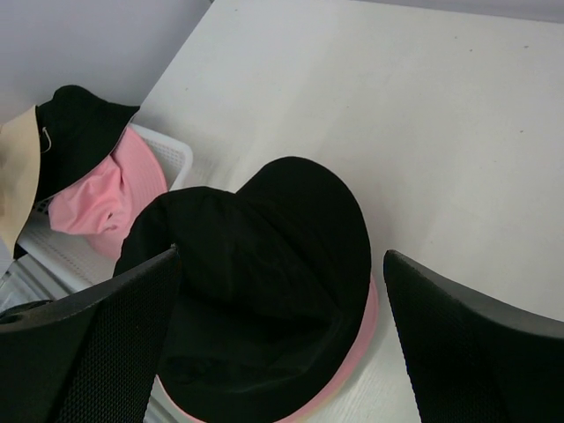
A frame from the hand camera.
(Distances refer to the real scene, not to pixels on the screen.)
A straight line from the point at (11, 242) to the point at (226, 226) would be 52.1 centimetres long.
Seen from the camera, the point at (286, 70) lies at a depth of 65.2 centimetres.
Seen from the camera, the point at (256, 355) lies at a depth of 23.1 centimetres.
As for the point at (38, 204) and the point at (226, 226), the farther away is the point at (38, 204).
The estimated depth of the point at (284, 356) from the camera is 23.9 centimetres.
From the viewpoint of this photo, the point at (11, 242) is 57.5 centimetres away.
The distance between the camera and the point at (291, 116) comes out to 60.8 centimetres.
